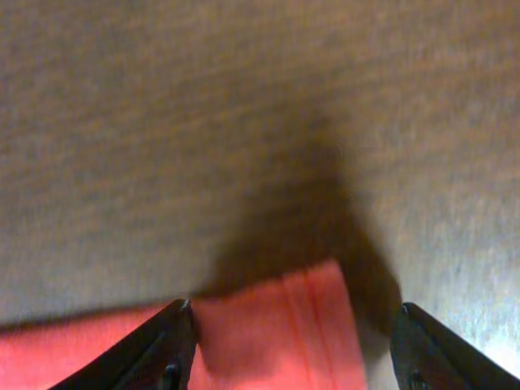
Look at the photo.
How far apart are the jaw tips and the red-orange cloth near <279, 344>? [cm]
1.1cm.
